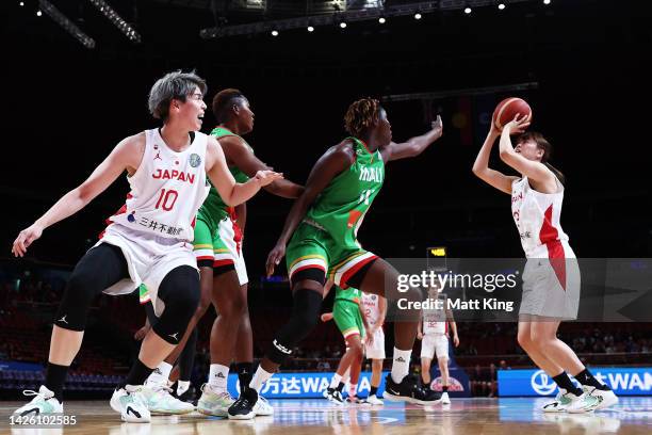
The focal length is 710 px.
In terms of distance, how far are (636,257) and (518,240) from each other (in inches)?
157

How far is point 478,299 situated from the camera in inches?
906

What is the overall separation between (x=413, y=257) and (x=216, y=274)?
23402 mm

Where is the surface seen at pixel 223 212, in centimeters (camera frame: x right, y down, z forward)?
(-72, -3, 503)

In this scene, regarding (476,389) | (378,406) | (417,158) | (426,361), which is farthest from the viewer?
(417,158)

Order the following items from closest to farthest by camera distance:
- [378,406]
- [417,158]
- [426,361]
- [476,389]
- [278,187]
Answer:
[278,187], [378,406], [426,361], [476,389], [417,158]

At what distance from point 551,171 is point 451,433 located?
293 centimetres

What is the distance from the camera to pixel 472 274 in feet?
83.0

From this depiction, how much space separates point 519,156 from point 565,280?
0.98 m

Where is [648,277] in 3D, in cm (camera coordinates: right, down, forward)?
(1104, 206, 2448)

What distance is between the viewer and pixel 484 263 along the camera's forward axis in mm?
27375

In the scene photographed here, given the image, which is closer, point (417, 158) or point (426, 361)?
point (426, 361)

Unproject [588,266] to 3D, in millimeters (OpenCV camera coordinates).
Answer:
(9295, 1716, 25297)

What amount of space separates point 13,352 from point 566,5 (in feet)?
54.4

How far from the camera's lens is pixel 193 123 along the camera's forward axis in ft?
13.3

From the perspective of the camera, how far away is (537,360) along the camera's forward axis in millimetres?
5434

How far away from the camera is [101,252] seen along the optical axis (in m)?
3.70

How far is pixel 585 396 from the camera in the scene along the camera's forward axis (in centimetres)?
508

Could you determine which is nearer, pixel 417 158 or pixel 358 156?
pixel 358 156

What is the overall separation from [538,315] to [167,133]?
295cm

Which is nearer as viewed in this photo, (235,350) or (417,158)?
(235,350)

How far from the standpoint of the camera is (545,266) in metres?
5.31

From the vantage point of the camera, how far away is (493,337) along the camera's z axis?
74.0 ft
